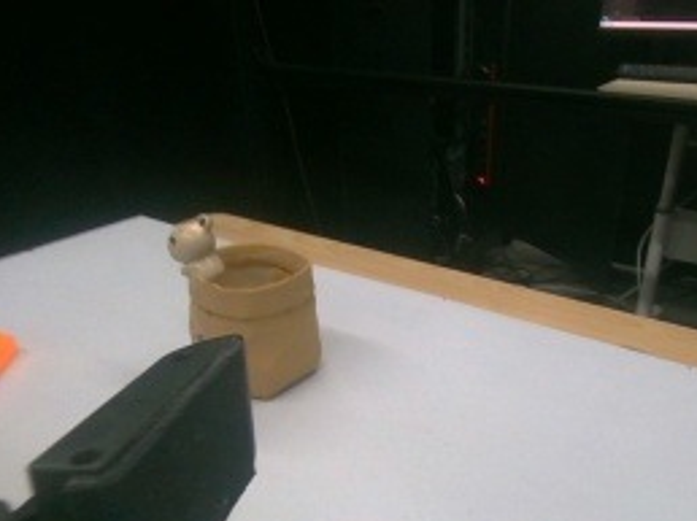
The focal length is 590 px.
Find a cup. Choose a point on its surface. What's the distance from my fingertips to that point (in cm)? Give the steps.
Where the fingertips would meet: pixel (479, 357), depth ≈ 11.2 cm
Cup: pixel (255, 317), depth ≈ 34.1 cm
Ahead = object depth - fingertip depth = 34.1 - 11.2 = 22.9 cm
Right of the fingertips ≈ -11.2 cm
Down from the fingertips ≈ -1.0 cm
Total distance = √(ahead² + right² + down²) = √(22.9² + (-11.2)² + (-1.0)²) = 25.5 cm
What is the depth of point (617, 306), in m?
1.959
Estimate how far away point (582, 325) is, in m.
0.503
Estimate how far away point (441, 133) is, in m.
1.988
